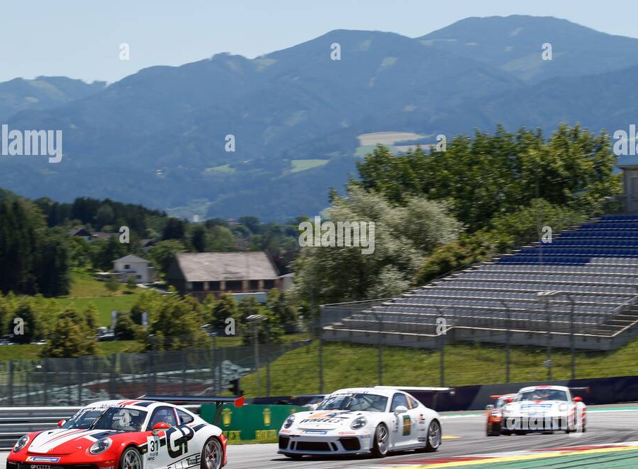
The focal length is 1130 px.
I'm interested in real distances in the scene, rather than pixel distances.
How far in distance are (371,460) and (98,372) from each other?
18.1 metres

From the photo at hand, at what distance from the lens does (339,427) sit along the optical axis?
17944 mm

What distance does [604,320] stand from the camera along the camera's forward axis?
135ft

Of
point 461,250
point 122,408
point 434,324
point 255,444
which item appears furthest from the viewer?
point 461,250

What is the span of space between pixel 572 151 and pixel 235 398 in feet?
194

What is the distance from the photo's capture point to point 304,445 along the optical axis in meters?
18.2

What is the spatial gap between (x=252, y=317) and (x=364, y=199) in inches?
1196

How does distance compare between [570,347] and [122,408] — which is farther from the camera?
[570,347]

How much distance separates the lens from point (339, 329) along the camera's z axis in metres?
47.8

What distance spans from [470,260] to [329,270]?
8.30 metres

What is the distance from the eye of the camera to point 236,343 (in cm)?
7491

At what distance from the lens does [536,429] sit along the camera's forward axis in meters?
23.1

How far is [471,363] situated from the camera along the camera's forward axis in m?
41.4

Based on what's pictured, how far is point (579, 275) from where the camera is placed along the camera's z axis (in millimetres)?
48703

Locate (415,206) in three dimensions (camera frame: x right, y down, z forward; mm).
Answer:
(5813, -1680, 68061)

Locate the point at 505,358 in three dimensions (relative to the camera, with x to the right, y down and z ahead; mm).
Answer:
(6824, 4526, 41031)

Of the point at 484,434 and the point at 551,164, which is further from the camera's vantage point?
the point at 551,164

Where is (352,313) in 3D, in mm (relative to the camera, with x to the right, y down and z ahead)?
(1387, 3254, 46564)

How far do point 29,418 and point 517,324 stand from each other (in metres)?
23.8

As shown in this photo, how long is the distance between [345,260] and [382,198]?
8.42 meters

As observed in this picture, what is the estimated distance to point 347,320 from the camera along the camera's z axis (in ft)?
154

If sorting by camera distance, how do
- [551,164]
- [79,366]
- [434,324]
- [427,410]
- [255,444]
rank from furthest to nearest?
[551,164] > [434,324] > [79,366] > [255,444] > [427,410]

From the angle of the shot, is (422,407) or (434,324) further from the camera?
(434,324)
